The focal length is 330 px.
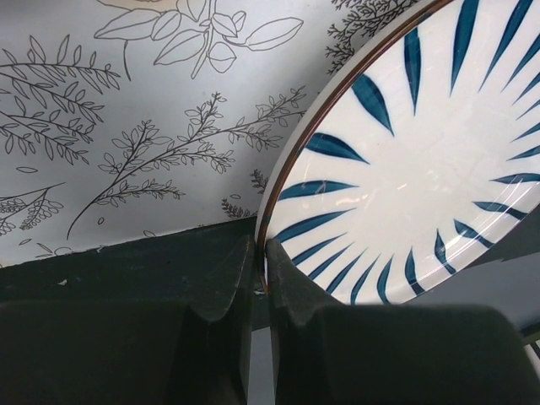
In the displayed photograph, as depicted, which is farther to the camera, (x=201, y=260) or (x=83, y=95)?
(x=201, y=260)

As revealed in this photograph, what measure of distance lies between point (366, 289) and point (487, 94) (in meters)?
0.132

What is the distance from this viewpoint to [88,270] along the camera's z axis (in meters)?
0.156

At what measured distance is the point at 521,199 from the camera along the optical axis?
216 mm

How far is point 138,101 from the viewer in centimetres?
11.0

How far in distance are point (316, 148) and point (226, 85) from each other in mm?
42

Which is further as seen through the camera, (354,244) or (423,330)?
(354,244)

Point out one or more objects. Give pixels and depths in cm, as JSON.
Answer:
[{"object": "plate", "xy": [422, 160], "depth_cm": 16.0}]

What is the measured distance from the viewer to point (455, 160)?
171mm

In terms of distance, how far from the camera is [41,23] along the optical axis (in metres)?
0.088

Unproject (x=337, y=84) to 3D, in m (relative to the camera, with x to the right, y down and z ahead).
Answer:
(0.027, -0.043, 0.118)

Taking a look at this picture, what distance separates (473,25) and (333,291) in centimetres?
15.0

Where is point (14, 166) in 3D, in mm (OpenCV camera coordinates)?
(-84, -13, 111)

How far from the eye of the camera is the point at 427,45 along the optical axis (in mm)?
116

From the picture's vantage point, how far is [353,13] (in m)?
0.112

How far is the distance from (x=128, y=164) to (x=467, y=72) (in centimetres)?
14.0

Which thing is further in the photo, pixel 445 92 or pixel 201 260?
pixel 201 260

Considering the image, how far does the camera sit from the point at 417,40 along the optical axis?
11.3cm
